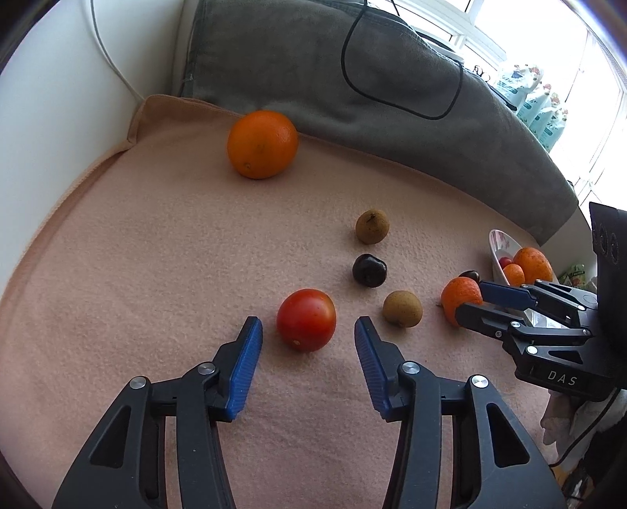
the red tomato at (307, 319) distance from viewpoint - 0.110 metres
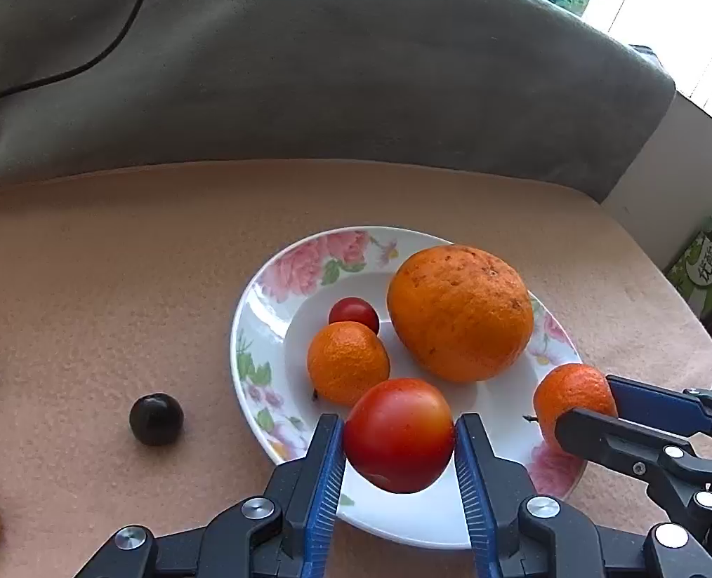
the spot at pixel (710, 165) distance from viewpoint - 0.472 metres
